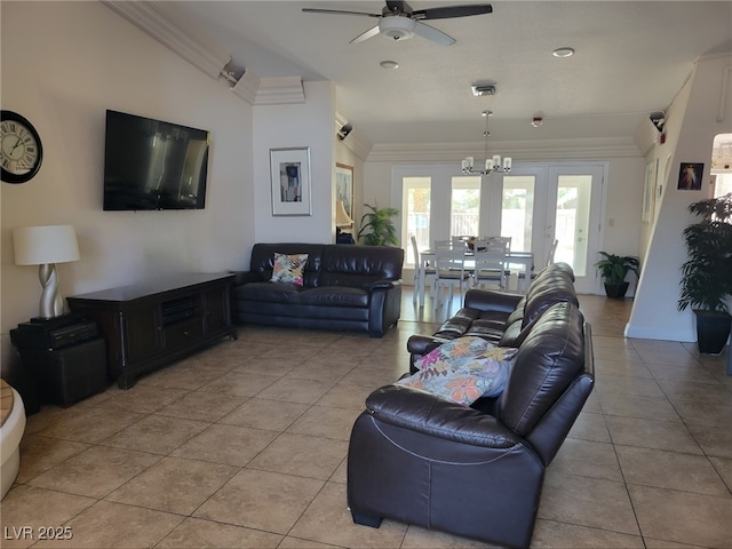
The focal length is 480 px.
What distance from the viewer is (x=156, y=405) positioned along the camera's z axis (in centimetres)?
330

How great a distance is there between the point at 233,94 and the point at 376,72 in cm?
172

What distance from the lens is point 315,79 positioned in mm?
5758

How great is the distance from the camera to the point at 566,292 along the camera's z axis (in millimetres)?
2844

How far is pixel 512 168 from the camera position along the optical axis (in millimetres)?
8078

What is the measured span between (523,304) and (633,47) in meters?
2.65

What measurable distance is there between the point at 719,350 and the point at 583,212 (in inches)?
148

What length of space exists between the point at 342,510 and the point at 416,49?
404cm

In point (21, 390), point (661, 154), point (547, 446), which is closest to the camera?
point (547, 446)

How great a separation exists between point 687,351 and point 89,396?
17.3 feet

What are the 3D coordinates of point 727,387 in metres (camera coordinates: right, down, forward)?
(2.82, 0.88, 3.73)

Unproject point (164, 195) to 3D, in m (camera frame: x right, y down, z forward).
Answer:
(-1.88, -0.74, 4.46)

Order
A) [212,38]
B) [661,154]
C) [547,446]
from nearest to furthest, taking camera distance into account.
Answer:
[547,446], [212,38], [661,154]

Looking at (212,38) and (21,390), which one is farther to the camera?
(212,38)

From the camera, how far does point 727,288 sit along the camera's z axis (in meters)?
4.52

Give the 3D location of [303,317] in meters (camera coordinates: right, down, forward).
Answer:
(-0.67, 0.46, 5.18)

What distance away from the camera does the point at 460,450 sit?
5.88 ft

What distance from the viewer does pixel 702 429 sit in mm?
3002

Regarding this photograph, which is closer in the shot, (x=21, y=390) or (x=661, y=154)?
(x=21, y=390)

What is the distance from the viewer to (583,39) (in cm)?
417

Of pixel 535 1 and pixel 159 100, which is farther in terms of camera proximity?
pixel 159 100

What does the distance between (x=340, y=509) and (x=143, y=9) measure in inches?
164

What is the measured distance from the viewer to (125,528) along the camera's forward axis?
2018 mm
